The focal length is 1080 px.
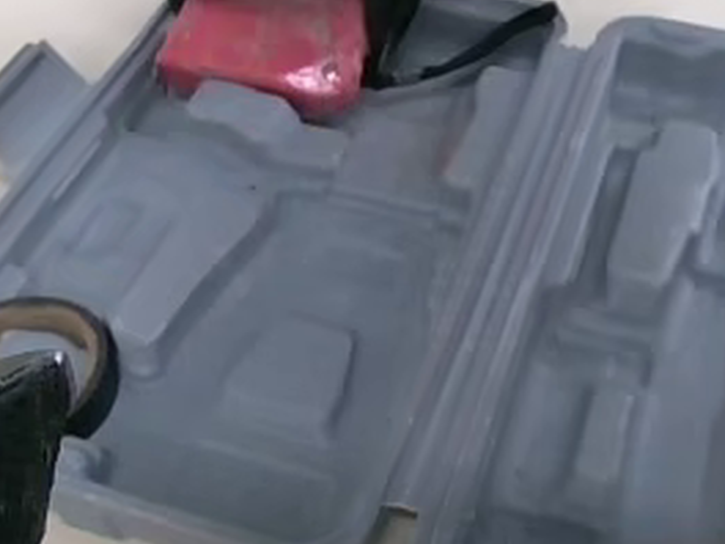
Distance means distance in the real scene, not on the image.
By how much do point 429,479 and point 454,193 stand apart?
9.3 cm

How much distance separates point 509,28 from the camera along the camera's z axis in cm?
32.6

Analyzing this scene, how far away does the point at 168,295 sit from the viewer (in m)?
0.263

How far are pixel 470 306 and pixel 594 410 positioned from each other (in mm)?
37

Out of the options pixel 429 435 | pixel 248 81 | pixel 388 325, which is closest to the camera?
pixel 429 435

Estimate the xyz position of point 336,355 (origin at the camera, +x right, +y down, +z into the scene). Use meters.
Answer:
(-0.006, 0.020, 0.253)

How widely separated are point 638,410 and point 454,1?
0.155 metres

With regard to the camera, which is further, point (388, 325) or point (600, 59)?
point (600, 59)

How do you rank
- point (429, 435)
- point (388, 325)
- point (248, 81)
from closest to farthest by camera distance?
point (429, 435), point (388, 325), point (248, 81)

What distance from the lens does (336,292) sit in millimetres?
268

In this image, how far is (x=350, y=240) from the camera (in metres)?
0.280

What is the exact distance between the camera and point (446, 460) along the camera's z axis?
0.219 metres

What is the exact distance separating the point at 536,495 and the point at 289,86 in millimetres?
140

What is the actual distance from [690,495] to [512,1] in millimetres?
170

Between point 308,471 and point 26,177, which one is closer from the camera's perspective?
point 308,471

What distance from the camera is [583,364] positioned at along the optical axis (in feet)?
0.814

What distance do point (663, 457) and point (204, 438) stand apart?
0.331 feet

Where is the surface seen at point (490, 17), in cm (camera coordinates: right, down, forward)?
(3.9, -7.8, 33.4)

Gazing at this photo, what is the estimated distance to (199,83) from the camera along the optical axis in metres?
0.314

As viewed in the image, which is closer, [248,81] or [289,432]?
[289,432]

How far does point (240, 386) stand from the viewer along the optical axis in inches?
9.73

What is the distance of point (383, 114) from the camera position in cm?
31.7

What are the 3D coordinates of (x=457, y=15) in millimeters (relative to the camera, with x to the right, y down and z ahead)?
(29, -80, 335)
